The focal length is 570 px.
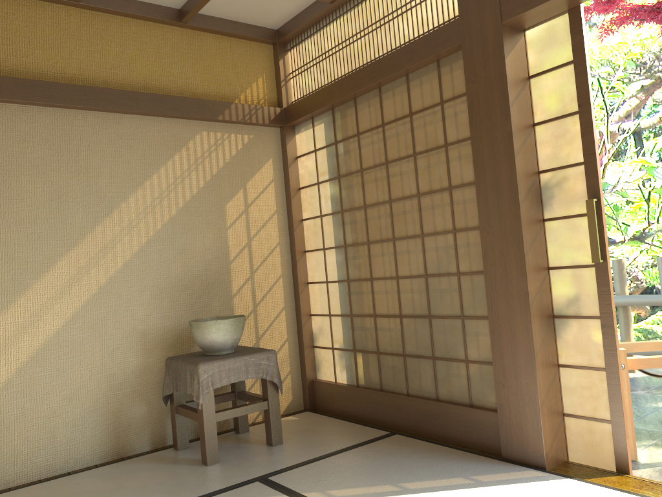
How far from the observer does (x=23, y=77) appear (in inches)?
137

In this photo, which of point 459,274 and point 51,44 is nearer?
point 459,274

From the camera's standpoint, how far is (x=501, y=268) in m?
2.96

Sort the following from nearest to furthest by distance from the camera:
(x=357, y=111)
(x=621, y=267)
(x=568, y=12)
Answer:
(x=568, y=12) < (x=357, y=111) < (x=621, y=267)

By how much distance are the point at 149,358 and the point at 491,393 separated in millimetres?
2188

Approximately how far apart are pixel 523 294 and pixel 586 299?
296 millimetres

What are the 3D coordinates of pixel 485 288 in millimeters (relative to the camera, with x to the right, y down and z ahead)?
(849, 219, 3157)

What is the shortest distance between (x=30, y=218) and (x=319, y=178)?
6.45 ft

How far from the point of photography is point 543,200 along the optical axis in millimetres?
2971

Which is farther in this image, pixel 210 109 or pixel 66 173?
pixel 210 109

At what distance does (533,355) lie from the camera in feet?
9.28

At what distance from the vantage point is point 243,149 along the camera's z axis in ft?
14.3

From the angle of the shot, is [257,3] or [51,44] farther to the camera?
[257,3]

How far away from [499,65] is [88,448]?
10.7 feet

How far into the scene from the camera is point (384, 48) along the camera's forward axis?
146 inches

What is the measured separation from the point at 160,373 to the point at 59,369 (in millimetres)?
629

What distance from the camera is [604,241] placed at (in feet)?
8.90

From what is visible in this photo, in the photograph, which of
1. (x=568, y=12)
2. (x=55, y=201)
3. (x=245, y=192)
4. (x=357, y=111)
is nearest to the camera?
(x=568, y=12)

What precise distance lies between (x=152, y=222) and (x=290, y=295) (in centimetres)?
121

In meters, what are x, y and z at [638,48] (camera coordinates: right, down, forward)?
(4.23, -2.74, 7.89)

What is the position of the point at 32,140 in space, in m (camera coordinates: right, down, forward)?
(-1.81, -0.66, 3.48)

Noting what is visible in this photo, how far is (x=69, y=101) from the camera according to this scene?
3.56 meters

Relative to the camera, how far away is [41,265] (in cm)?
346
